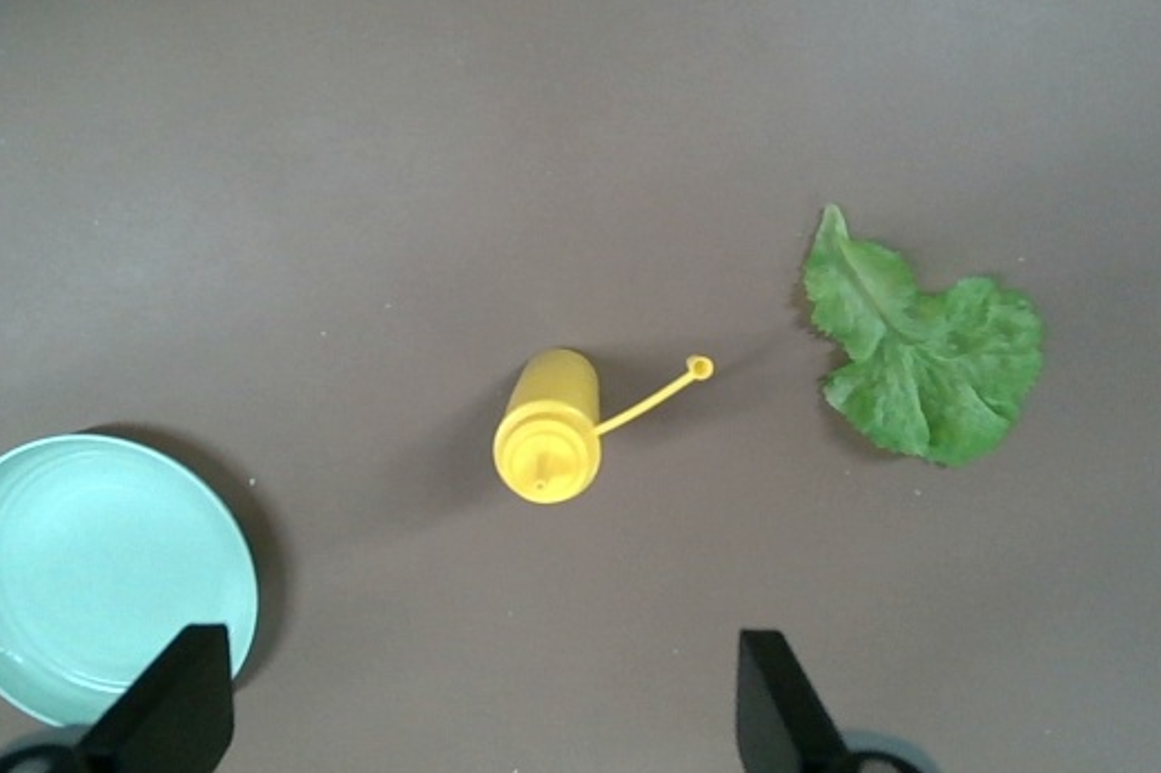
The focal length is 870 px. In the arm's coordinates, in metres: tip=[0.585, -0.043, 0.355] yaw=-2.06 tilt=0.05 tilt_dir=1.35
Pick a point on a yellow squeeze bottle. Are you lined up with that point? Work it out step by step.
Yellow squeeze bottle: at (551, 433)
Going straight down, the gripper lands at: (546, 404)
Gap right in the picture ≈ 0.002 m
Gap up in the picture ≈ -0.009 m
Picture right, in the arm's axes = (cos(yaw), sin(yaw)) = (cos(-2.06), sin(-2.06)) = (-0.470, -0.883)
Picture up, in the arm's axes = (-sin(yaw), cos(yaw)) = (0.883, -0.470)
Move = gap right × picture right + gap up × picture up = 0.002 × (-0.470, -0.883) + (-0.009) × (0.883, -0.470) = (-0.009, 0.002) m
New position = tip + move = (0.585, -0.043) + (-0.009, 0.002) = (0.576, -0.041) m
Distance to move = √((-0.009)² + 0.002²) = 0.009 m
Lined up (within 0.02 m)? 0.009 < 0.02, so yes
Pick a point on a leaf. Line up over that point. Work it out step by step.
Leaf: at (941, 370)
Going straight down, the gripper lands at: (546, 404)
Gap right in the picture ≈ 0.224 m
Gap up in the picture ≈ -0.008 m (as if seen from straight overhead; perspective puts the point's pixel above the landing spot)
Picture right, in the arm's axes = (cos(yaw), sin(yaw)) = (cos(-2.06), sin(-2.06)) = (-0.470, -0.883)
Picture up, in the arm's axes = (-sin(yaw), cos(yaw)) = (0.883, -0.470)
Move = gap right × picture right + gap up × picture up = 0.224 × (-0.470, -0.883) + (-0.008) × (0.883, -0.470) = (-0.112, -0.194) m
New position = tip + move = (0.585, -0.043) + (-0.112, -0.194) = (0.473, -0.237) m
Distance to move = √((-0.112)² + (-0.194)²) = 0.224 m
Lined up before moving (within 0.02 m)? 0.224 ≥ 0.02, so no
